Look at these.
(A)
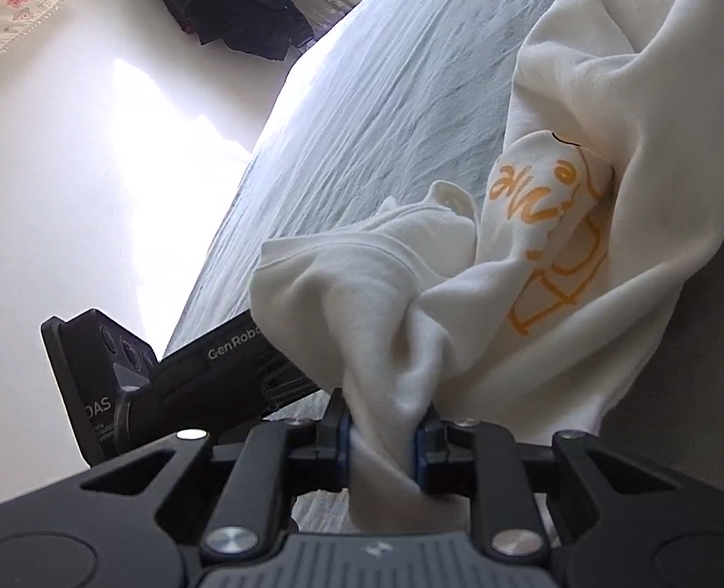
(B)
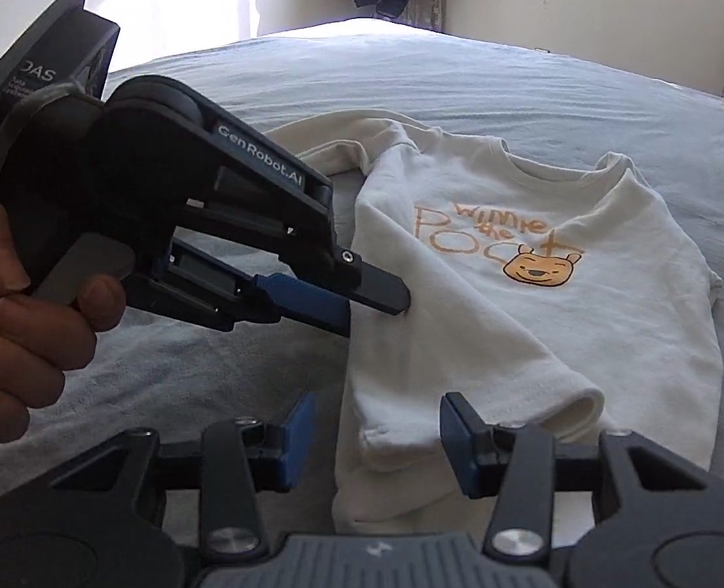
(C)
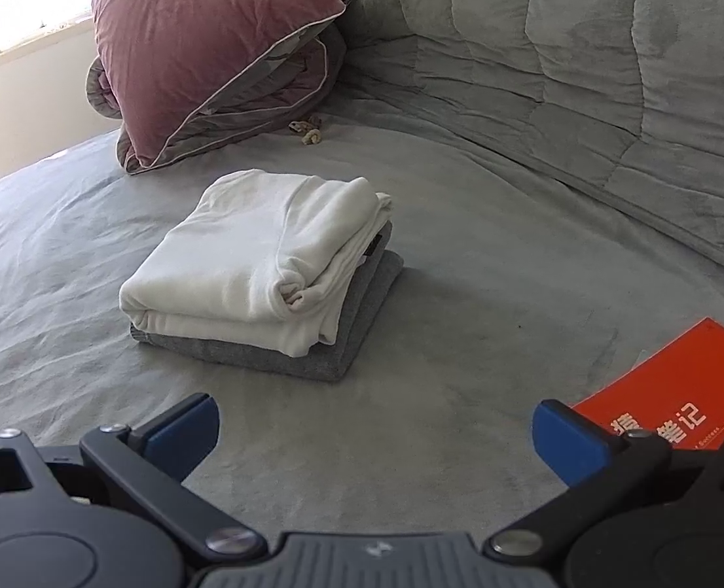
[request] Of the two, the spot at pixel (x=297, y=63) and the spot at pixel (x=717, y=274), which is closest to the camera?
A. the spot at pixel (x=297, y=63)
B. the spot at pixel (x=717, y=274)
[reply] B
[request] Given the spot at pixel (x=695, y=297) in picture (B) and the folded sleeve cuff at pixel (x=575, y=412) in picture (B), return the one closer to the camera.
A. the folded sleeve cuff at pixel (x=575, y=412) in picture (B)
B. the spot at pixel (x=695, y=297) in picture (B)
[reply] A
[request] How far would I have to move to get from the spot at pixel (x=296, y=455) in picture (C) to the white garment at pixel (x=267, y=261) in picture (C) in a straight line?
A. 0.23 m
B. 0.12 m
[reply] B
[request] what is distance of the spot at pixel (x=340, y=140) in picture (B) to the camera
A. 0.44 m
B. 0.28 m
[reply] A
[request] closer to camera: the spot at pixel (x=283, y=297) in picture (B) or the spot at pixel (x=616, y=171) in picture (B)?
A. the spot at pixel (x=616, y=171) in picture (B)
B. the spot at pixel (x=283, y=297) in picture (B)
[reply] B
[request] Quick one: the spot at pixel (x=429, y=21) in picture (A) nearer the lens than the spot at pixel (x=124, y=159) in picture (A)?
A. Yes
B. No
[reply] A
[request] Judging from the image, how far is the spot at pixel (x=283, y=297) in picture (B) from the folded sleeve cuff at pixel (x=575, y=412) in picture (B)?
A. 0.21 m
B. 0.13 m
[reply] B
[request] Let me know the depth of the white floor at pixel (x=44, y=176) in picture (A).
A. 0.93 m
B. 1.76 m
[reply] B
